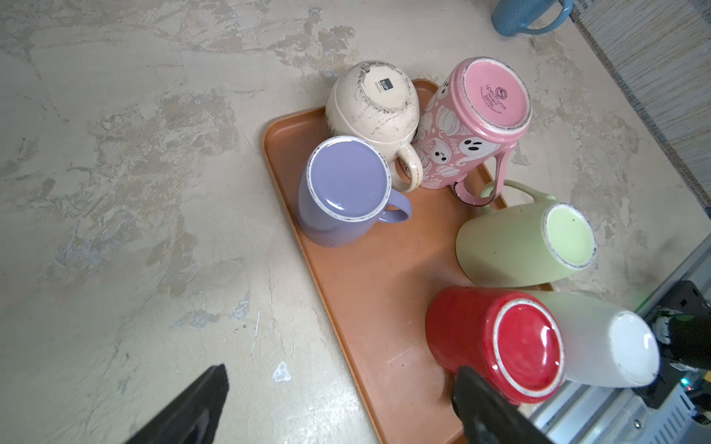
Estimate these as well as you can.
With respect to the gripper tips, the lateral displacement of the purple mug is 0.007 m to the right.
The lateral correction needed for the orange tray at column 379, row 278 is to the right.
The handle at column 391, row 216 is positioned to the gripper's right.
